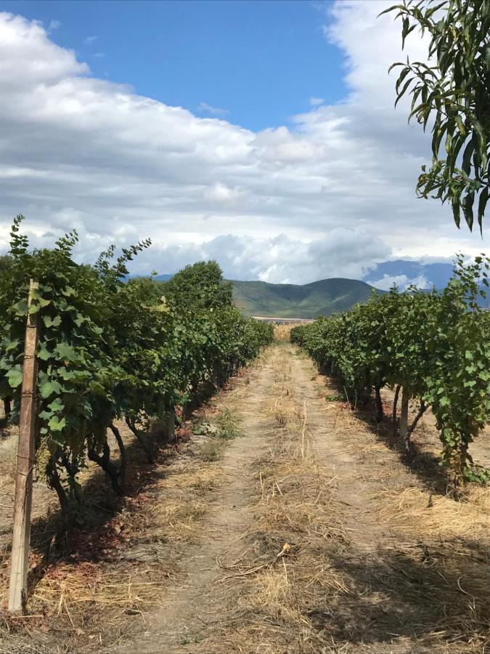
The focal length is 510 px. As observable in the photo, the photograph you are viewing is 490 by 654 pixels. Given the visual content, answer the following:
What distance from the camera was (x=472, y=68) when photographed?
289 cm

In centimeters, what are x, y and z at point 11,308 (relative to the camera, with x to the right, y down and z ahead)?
(-221, -17, 482)

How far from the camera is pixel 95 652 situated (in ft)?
14.3

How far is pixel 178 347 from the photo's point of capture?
11992 mm

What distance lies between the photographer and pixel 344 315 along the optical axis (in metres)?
19.7

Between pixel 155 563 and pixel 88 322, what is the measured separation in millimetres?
2986

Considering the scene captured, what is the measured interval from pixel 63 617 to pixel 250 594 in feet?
6.00

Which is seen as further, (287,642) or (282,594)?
(282,594)

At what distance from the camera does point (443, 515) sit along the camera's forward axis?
24.2 feet

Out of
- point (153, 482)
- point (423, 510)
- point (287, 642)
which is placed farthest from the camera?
point (153, 482)

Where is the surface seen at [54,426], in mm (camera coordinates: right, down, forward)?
(-1798, 944, 4828)

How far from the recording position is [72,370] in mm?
5168

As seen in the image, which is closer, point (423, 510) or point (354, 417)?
point (423, 510)

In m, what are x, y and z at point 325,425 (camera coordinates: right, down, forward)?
(2.38, 2.90, 15.05)

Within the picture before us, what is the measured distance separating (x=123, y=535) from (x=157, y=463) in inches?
145

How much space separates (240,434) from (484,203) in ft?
36.7

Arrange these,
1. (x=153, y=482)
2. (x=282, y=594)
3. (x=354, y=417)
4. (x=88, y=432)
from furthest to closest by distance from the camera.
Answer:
1. (x=354, y=417)
2. (x=153, y=482)
3. (x=88, y=432)
4. (x=282, y=594)

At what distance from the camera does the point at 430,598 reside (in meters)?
5.22

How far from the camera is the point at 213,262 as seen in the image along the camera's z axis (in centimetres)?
6731

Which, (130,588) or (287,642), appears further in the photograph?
(130,588)

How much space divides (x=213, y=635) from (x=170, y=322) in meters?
6.31

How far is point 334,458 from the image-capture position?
11.3 metres

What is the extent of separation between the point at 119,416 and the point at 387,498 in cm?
457
